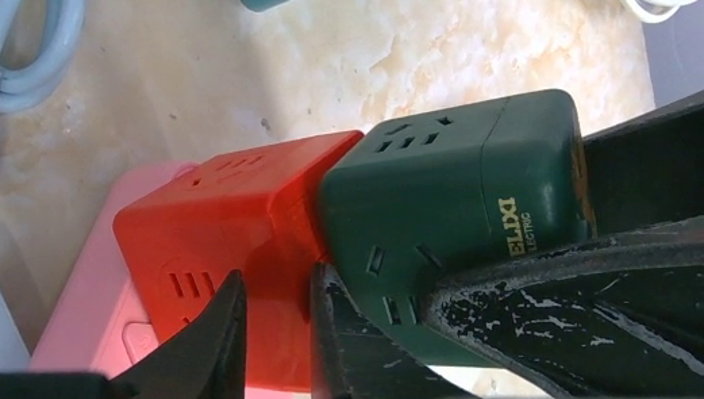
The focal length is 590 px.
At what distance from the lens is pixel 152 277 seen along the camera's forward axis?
161 millimetres

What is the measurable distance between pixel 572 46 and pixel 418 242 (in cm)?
34.0

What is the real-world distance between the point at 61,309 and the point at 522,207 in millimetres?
137

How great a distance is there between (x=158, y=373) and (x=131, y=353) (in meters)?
0.098

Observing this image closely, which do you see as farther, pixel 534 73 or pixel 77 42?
pixel 534 73

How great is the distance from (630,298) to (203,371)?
82mm

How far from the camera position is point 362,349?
94mm

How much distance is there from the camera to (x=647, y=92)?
51.6cm

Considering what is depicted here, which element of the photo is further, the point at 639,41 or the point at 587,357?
the point at 639,41

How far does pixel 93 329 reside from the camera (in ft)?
0.527

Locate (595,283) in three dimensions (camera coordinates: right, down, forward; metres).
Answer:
(0.047, 0.016, 0.119)

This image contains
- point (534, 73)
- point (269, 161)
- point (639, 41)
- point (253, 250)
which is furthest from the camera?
point (639, 41)

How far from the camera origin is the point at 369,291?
0.150 m

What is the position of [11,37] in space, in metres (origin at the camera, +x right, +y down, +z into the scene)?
(-0.115, -0.055, 0.184)

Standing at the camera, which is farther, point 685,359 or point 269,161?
point 269,161

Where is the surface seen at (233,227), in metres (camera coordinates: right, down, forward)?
(-0.030, 0.007, 0.144)

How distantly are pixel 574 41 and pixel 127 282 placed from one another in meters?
0.372

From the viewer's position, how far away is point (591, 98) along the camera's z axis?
0.452 meters

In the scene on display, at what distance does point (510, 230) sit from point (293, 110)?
15.3cm

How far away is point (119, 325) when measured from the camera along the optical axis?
162 mm

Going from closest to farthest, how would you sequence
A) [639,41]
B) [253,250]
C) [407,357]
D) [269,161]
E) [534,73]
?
[407,357] < [253,250] < [269,161] < [534,73] < [639,41]

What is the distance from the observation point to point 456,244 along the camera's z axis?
13.8cm

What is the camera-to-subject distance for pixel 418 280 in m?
0.144
